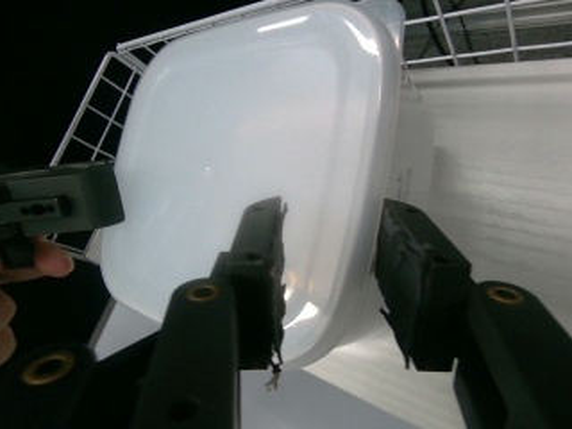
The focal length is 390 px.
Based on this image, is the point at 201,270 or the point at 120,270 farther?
the point at 120,270

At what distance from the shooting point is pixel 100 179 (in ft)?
0.523

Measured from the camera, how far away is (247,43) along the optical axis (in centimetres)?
15.6

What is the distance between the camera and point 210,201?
0.158 meters

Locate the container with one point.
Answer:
(254, 134)

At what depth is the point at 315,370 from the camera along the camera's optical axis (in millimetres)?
162

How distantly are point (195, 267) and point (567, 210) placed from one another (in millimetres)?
138

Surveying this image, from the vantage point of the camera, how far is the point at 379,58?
0.347 ft

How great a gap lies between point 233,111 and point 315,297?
0.086m

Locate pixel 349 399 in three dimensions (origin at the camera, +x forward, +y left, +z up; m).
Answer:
(0.346, -0.057, -0.166)

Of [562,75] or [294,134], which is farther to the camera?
[562,75]

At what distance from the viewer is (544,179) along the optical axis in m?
0.141

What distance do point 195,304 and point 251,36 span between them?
0.408ft

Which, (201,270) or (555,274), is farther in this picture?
(201,270)

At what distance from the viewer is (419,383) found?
0.453 ft

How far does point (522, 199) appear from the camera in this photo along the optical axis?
143 mm

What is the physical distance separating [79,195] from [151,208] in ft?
0.107

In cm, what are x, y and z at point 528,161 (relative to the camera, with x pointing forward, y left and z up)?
(14.7, -9.3, 2.0)
